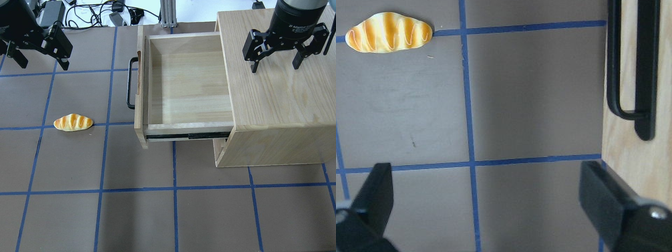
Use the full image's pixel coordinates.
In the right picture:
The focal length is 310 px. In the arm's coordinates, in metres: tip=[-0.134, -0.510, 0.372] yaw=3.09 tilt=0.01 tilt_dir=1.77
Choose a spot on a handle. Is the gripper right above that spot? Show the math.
Handle: at (639, 31)
Spot straight below the gripper: (474, 64)
Error right in the picture ≈ 0.151 m
Error up in the picture ≈ 0.059 m
Picture right, in the arm's axes = (cos(yaw), sin(yaw)) = (cos(3.09), sin(3.09)) = (-0.999, 0.052)
Picture up, in the arm's axes = (-sin(yaw), cos(yaw)) = (-0.052, -0.999)
Move = error right * picture right + error up * picture up = 0.151 * (-0.999, 0.052) + 0.059 * (-0.052, -0.999) = (-0.154, -0.051) m
Goal = tip + move = (-0.134, -0.510) + (-0.154, -0.051) = (-0.288, -0.561) m
Distance to move = sqrt((-0.154)^2 + (-0.051)^2) = 0.162 m
Lined up (within 0.02 m)? 0.162 >= 0.02, so no
